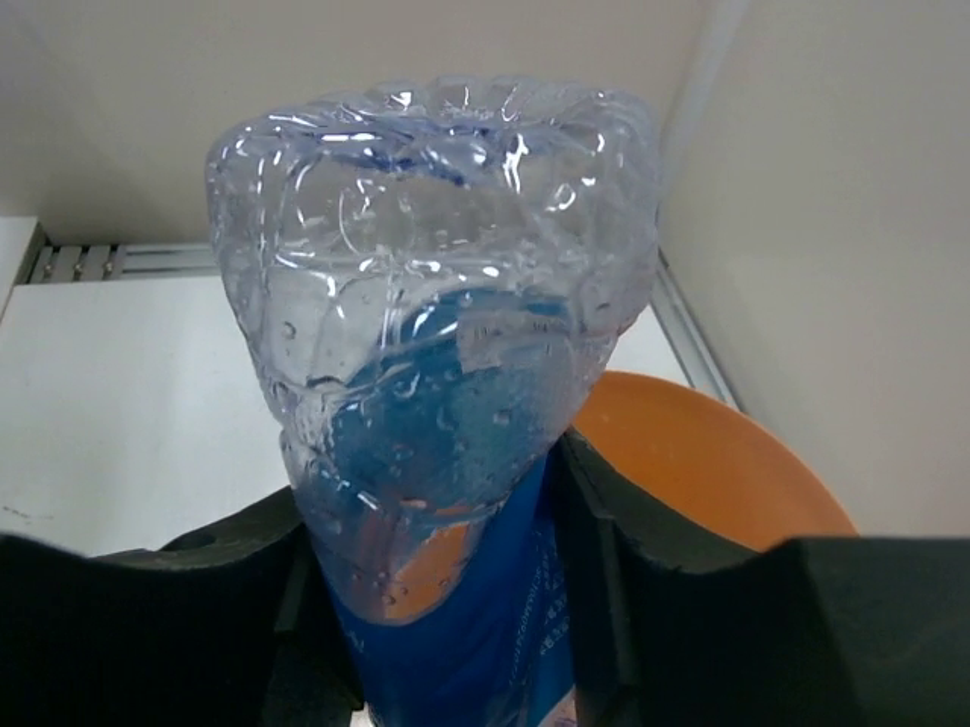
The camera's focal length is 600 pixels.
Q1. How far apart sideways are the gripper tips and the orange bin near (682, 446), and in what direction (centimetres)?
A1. right by 11.1

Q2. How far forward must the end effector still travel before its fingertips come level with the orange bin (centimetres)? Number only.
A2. 10.1

